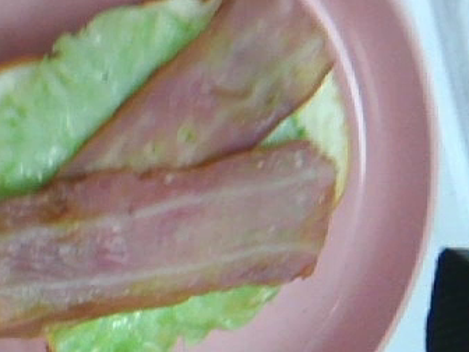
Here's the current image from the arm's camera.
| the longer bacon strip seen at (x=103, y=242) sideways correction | left by 1.4 centimetres |
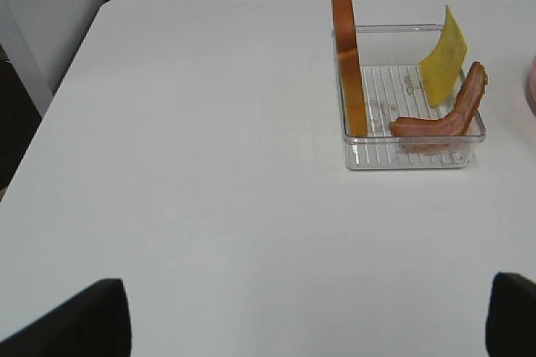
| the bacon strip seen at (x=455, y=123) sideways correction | right by 15.7 centimetres |
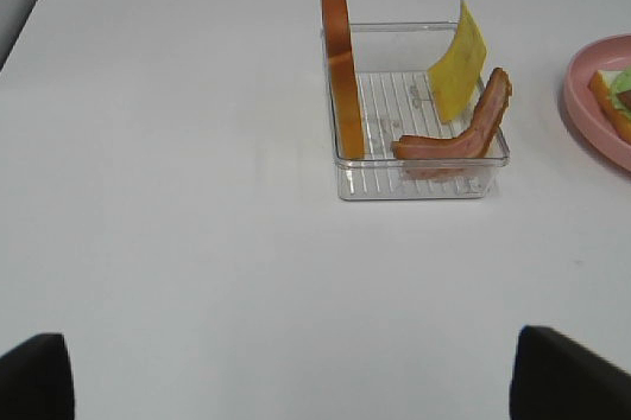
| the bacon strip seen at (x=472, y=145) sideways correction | right by 15.9 centimetres |
